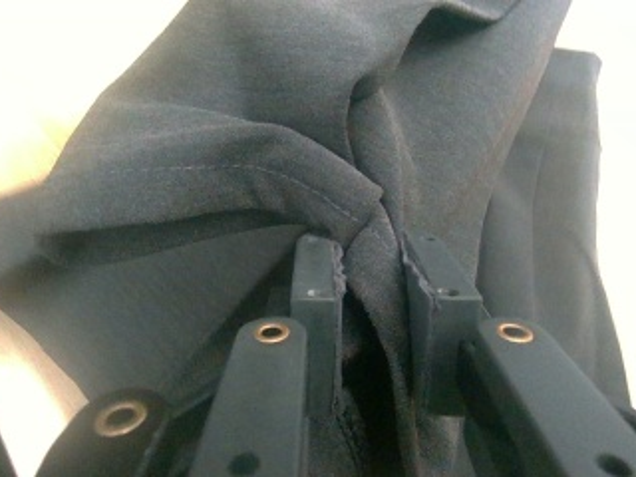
The estimated depth of the point at column 322, row 128 from the camera is 11 cm.
Measured in 3D, the distance from the point at column 30, row 56 to the point at column 305, row 225 is 34 cm.
From the lens, the point at column 631, row 142 is about 33 cm away.
Between the point at column 305, row 225 and the point at column 507, row 213, the greater distance from the camera belongs to the point at column 507, row 213.
